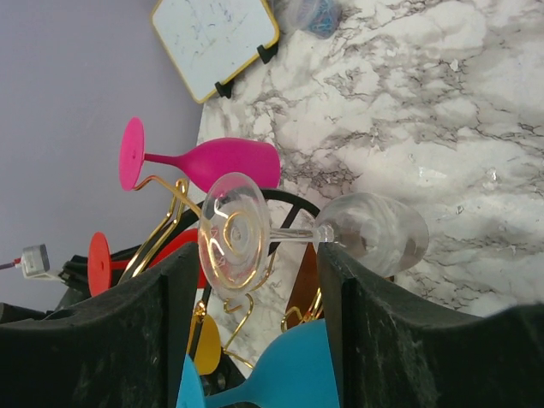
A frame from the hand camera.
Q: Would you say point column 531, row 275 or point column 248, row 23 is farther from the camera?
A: Point column 248, row 23
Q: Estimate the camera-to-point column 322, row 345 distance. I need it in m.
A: 0.259 m
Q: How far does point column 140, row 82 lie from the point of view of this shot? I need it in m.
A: 0.760 m
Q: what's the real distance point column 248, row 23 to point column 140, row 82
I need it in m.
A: 0.318 m
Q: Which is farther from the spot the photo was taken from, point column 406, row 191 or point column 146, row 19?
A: Point column 146, row 19
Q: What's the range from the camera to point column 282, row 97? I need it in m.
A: 0.576 m
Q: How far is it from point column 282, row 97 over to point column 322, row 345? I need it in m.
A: 0.432 m
